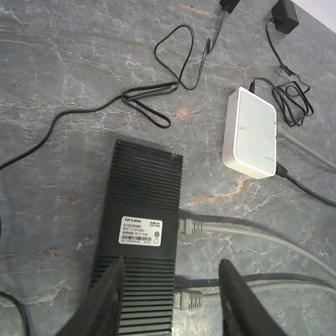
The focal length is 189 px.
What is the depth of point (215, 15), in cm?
30.8
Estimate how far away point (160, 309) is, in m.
0.150
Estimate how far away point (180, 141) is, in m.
0.226
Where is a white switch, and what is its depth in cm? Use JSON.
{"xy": [251, 132], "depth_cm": 24.4}
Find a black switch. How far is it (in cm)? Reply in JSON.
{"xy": [142, 204], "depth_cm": 16.4}
